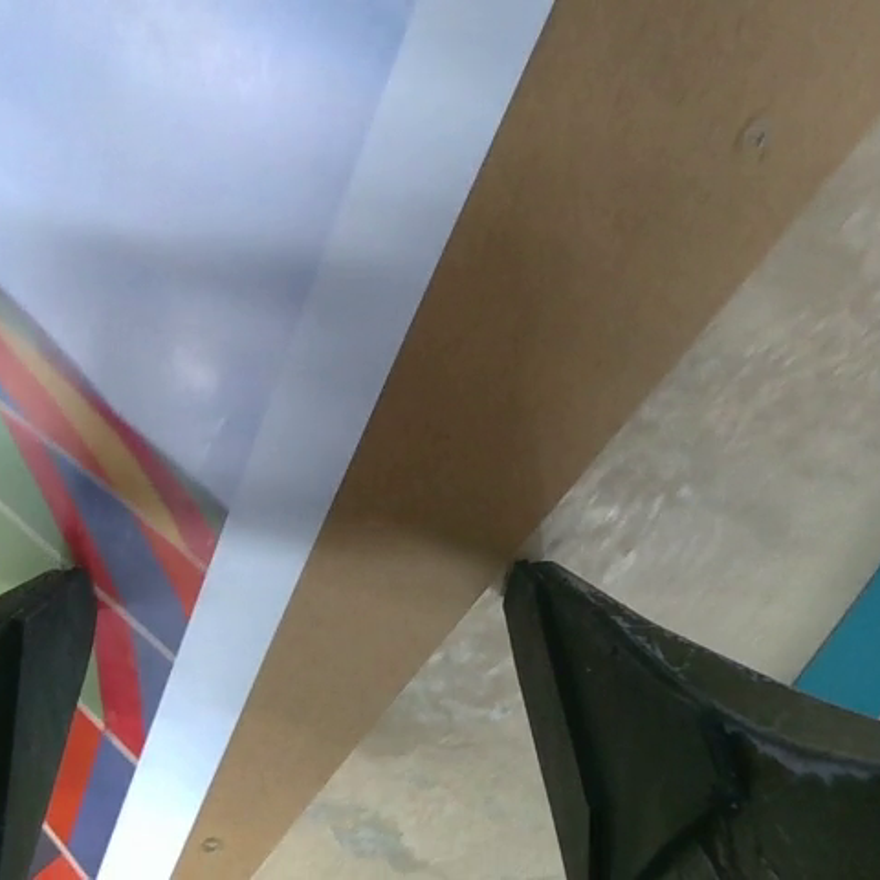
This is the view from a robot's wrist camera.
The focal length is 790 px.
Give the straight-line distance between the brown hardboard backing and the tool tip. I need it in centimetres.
10.1 cm

